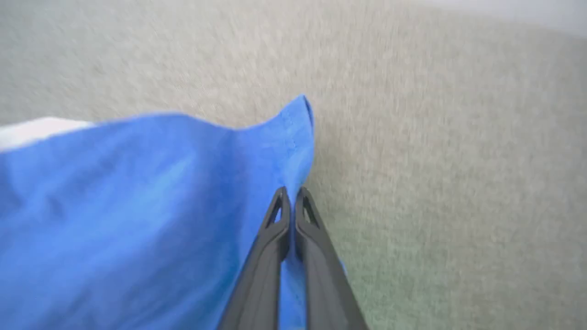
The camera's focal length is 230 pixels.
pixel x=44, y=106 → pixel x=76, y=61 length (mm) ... 61
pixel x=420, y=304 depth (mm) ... 140
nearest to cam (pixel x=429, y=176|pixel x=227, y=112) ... pixel x=429, y=176
